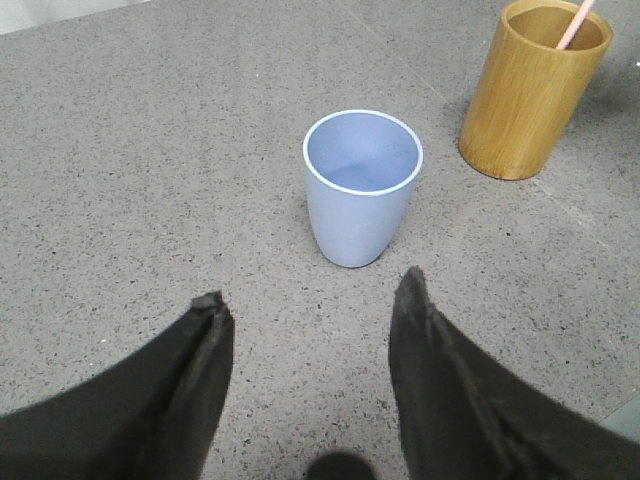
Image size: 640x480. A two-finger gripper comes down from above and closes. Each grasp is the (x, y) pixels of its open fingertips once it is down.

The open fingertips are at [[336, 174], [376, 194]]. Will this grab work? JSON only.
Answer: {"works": false, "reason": "misses"}

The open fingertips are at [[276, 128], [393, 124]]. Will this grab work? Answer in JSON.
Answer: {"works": false, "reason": "misses"}

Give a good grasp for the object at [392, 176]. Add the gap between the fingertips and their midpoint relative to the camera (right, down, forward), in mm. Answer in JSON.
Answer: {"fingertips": [[294, 172], [424, 188]], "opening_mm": 90, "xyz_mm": [26, -26, 338]}

